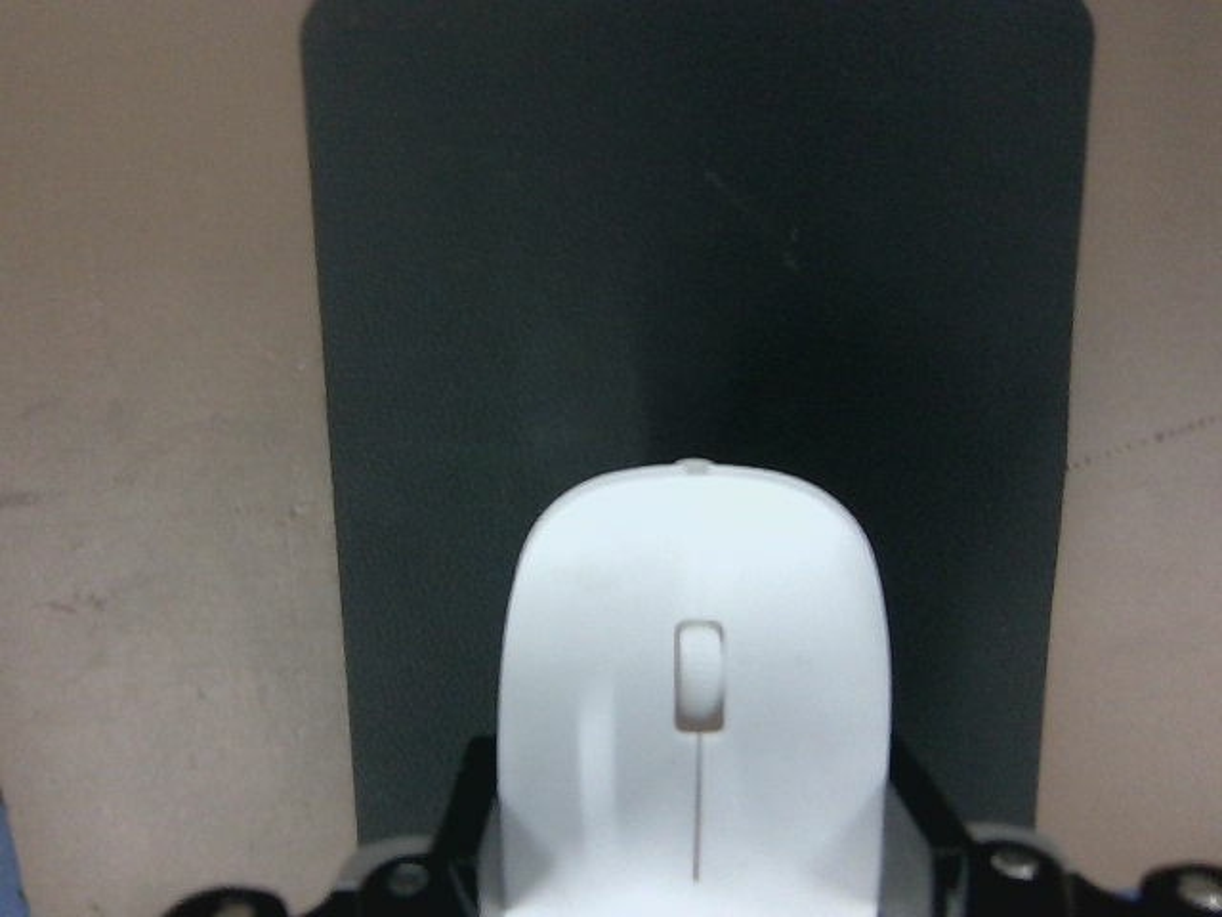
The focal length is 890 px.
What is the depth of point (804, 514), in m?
0.135
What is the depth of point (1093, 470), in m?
0.202
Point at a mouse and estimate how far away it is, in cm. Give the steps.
Location: (694, 715)
Endpoints: (499, 687), (888, 687)
Size in the image = 888 - 499 = 389 px
True size ~ 6.0 cm
Distance from the camera = focal length * true size / size in the image = 890 * 6.0 / 389 = 13.7 cm
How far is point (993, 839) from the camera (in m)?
0.115
